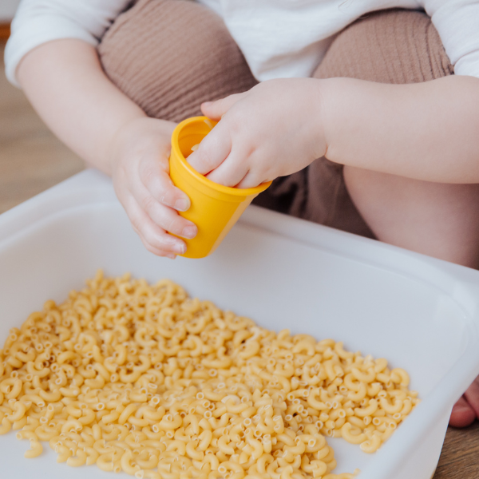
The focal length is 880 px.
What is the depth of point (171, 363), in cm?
62.9
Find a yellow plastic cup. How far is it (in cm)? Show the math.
Position in the image: (204, 191)
Edge pixels: (185, 120), (217, 246)
Span in the image = sqrt((217 - 185)**2 + (246 - 120)**2) = 130 px
True span ~ 8.0 cm
Distance = focal length * true span / span in the image = 880 * 8.0 / 130 = 54.2 cm
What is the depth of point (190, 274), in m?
0.69
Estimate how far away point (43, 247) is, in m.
0.66
